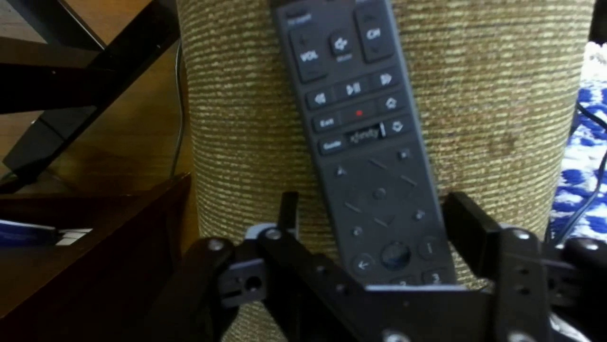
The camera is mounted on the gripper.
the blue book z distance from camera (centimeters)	67.0
